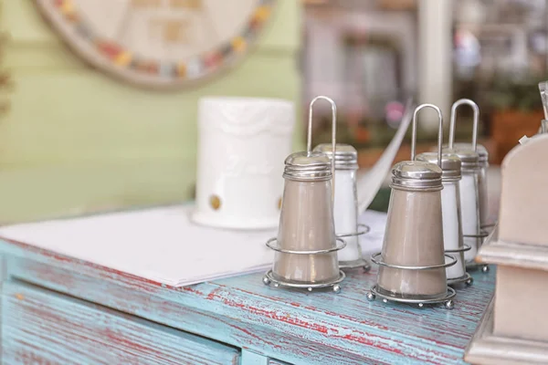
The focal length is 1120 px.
Camera distance of the white ceramic napkin holder near 242,161?
Options: 1.18 m | 0.56 m

1.18 m

Quick check: how far is the caddy wire handle near 332,135 from the white ceramic napkin holder near 242,161?
Options: 0.35 m | 0.25 m | 0.50 m | 0.71 m

0.25 m

Guess how far point 409,272 is from the lens.
Options: 0.86 m | 0.42 m | 1.79 m | 0.20 m

0.86 m

